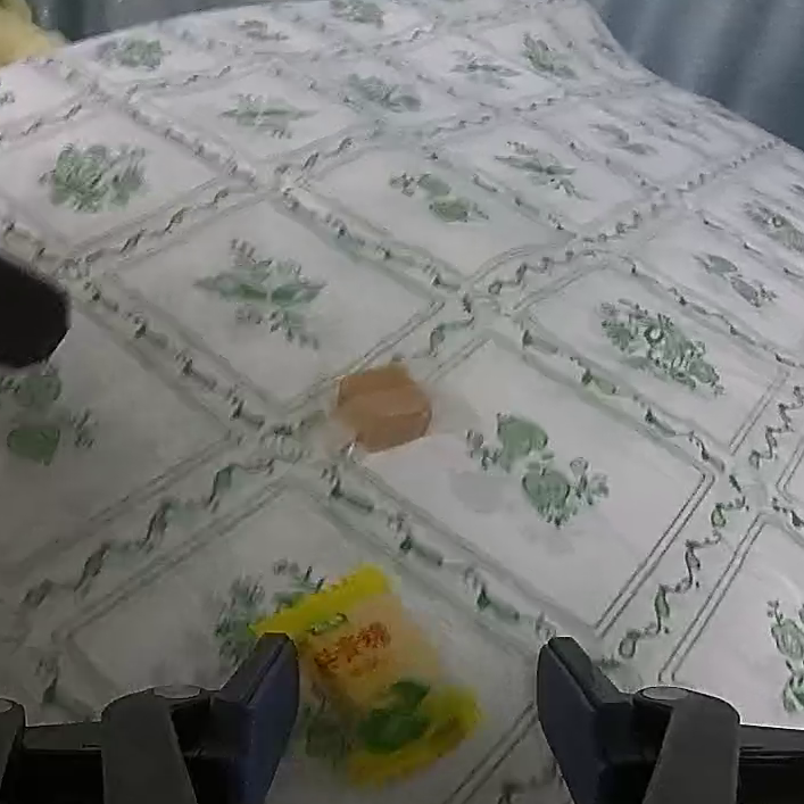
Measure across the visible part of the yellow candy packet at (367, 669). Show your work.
Physical size ≈ 4.0 cm
Opposite edges: (317, 590), (428, 764)
Apparent size = √((428 − 317)² + (764 − 590)²) = 206 px
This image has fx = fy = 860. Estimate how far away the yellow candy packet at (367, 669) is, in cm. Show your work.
Distance from the camera = focal length × physical size ÷ apparent size = 860 × 4.0 ÷ 206 = 16.7 cm
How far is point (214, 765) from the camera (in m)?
0.088
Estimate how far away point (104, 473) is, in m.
0.192
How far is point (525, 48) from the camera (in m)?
0.524
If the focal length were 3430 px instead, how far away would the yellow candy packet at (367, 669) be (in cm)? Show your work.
Distance from the camera = focal length × physical size ÷ apparent size = 3430 × 4.0 ÷ 206 = 66.6 cm
